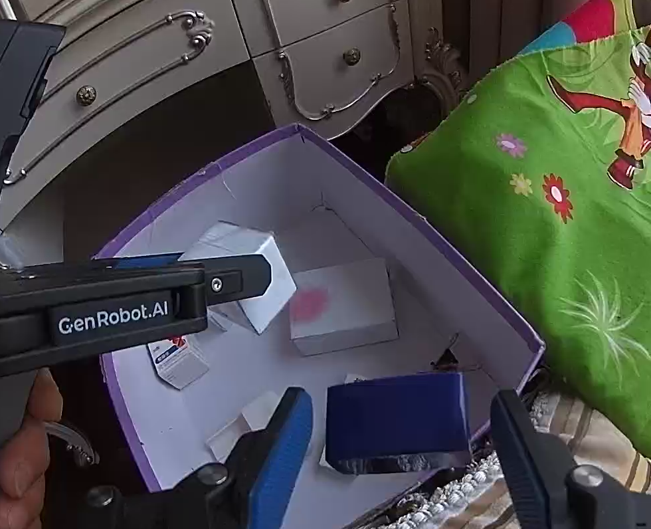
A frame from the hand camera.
[request] How far from the surface at 590,29 is the dark blue box at pixel 396,421? I need it in millimetres. Answer in JSON.
[reply] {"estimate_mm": 379}
[request] distance camera the dark blue box at pixel 396,421
I need it in millimetres. Answer in JSON.
[reply] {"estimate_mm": 94}
[request] What's the camera depth reading for the surface at 213,8? I need it in millimetres. Answer in JSON.
[reply] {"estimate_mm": 442}
